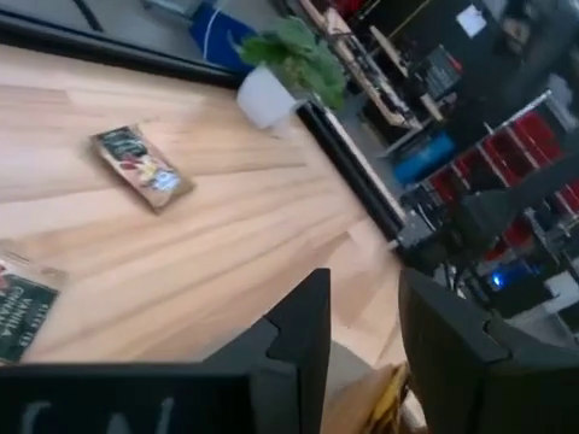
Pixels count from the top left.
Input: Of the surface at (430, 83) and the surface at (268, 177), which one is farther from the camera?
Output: The surface at (430, 83)
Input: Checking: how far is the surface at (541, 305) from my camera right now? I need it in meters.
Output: Approximately 3.56 m
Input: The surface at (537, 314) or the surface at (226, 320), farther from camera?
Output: The surface at (537, 314)
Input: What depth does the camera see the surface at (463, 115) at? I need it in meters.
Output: Approximately 4.00 m
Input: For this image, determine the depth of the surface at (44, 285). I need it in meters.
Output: Approximately 0.22 m
